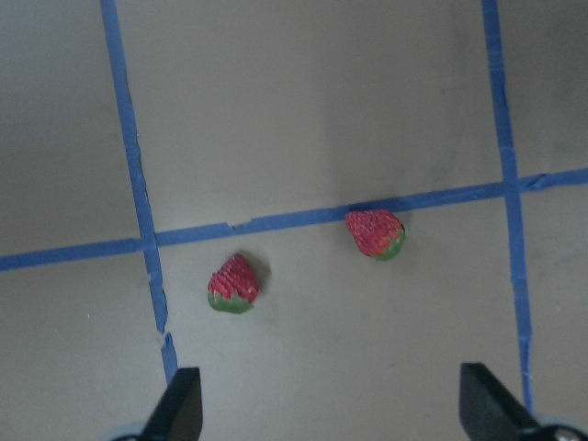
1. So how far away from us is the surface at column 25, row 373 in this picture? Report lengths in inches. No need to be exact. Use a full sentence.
The camera is separated from the surface at column 25, row 373 by 12 in.
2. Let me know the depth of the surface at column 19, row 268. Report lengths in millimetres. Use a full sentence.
From the viewpoint of this photo, the surface at column 19, row 268 is 289 mm away.
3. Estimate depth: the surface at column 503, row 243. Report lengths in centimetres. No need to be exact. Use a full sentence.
The camera sees the surface at column 503, row 243 at a depth of 28 cm.
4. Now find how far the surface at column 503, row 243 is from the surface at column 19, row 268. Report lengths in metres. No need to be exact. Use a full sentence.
Taking depth into account, the surface at column 19, row 268 and the surface at column 503, row 243 are 0.33 m apart.
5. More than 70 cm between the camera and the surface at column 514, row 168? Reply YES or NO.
NO
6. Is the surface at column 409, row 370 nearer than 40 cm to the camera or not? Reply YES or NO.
YES
